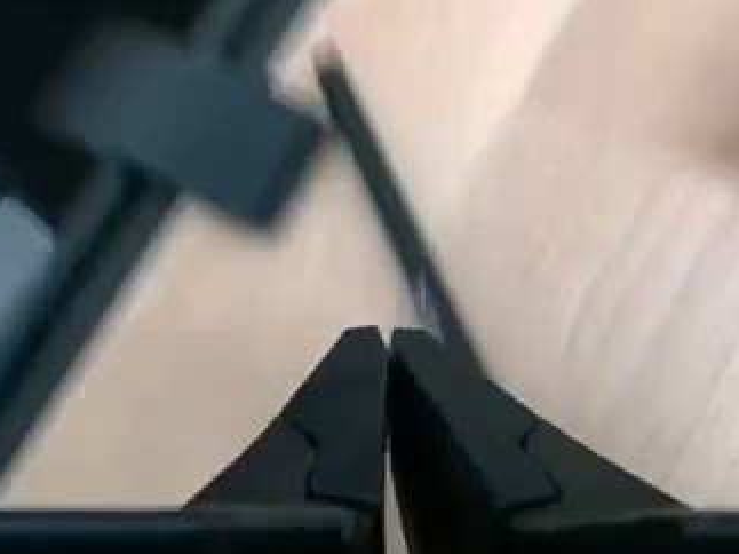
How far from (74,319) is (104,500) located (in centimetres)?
3.3

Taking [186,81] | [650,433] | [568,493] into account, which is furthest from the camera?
[186,81]

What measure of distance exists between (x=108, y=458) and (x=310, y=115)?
2.79 inches

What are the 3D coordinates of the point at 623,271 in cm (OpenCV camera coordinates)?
(4.0, -0.1, 12.1)

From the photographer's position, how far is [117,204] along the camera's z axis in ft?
0.46

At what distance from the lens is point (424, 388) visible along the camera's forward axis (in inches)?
3.35

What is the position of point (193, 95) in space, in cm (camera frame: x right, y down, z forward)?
(-3.3, -3.4, 13.4)

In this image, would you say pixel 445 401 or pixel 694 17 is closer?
pixel 445 401

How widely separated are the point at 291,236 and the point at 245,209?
0.01m

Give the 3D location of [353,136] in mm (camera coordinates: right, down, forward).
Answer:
(-3, -26, 134)

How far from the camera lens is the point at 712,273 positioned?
11.9 centimetres

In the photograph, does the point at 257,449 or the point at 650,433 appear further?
the point at 650,433

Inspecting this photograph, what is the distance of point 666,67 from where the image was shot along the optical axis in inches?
5.06

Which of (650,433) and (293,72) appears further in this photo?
(293,72)

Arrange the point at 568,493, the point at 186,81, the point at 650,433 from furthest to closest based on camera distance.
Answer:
1. the point at 186,81
2. the point at 650,433
3. the point at 568,493

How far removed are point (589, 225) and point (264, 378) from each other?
59mm

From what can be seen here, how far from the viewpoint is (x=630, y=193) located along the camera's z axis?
124 mm

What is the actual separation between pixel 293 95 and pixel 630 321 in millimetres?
72

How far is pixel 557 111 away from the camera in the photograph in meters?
0.13

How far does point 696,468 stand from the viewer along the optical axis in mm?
113

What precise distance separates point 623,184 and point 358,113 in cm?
4.7

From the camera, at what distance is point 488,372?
121 millimetres

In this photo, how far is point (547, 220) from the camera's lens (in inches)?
4.94
